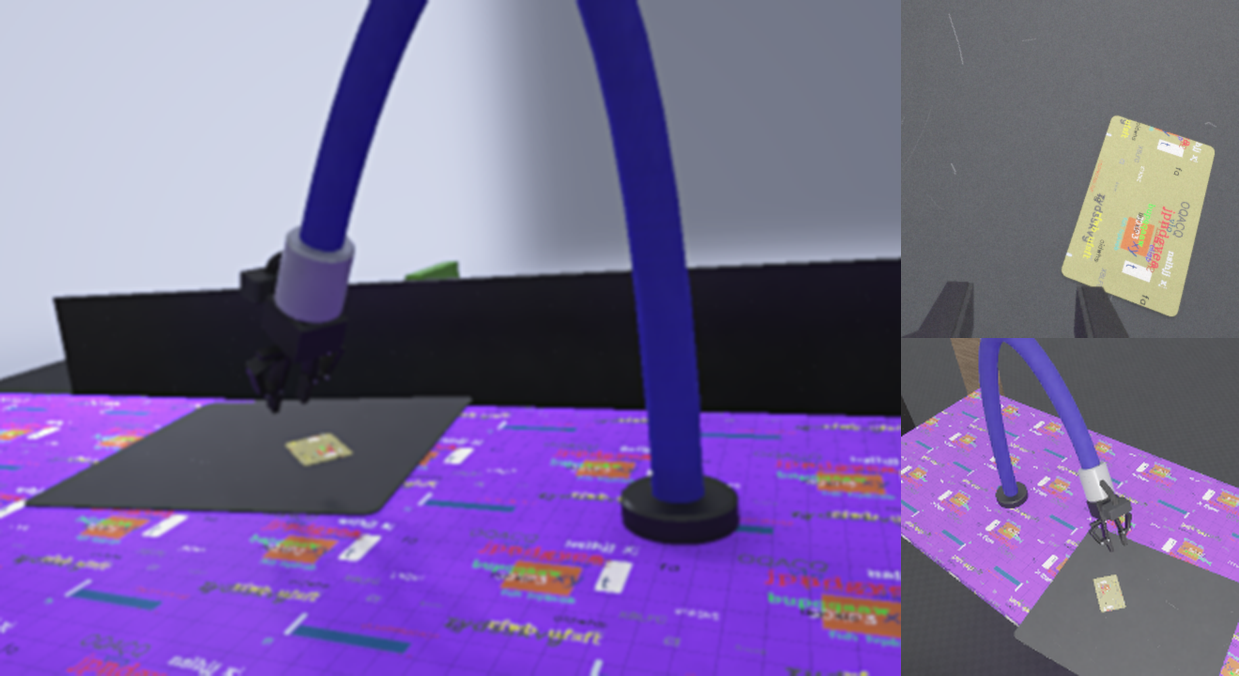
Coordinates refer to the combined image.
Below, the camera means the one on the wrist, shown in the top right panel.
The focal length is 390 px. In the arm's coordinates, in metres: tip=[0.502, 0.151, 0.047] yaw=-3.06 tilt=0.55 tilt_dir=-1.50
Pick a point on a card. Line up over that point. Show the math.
Card: pixel (1140, 215)
Going straight down, the gripper lands at: (1023, 304)
Error right in the image ≈ 0.055 m
Error up in the image ≈ 0.042 m
Image right, in the arm's axes = (cos(yaw), sin(yaw)) = (cos(-3.06), sin(-3.06)) = (-0.997, -0.082)
Image up, in the arm's axes = (-sin(yaw), cos(yaw)) = (0.082, -0.997)
Move = error right * image right + error up * image up = 0.055 * (-0.997, -0.082) + 0.042 * (0.082, -0.997) = (-0.051, -0.046) m
Goal = tip + move = (0.502, 0.151) + (-0.051, -0.046) = (0.451, 0.105) m
Length of the move = sqrt((-0.051)^2 + (-0.046)^2) = 0.069 m
Lined up already (within 0.02 m)? 0.069 >= 0.02, so no
